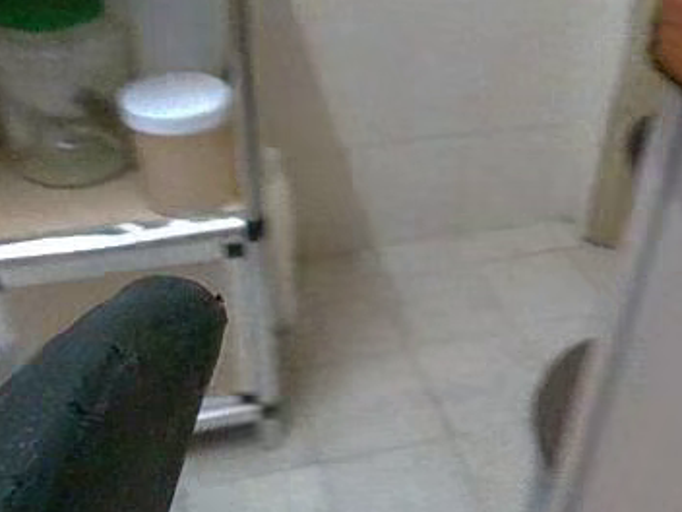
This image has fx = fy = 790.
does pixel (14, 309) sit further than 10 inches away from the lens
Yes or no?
Yes.
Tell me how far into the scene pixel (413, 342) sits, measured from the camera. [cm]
Roughly 117.4 centimeters.
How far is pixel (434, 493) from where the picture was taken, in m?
Roughly 0.972 meters.
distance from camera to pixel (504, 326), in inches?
Roughly 47.0 inches.
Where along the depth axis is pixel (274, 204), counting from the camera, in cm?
Roughly 98.5 centimeters.
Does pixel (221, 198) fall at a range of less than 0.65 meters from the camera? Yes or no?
No.
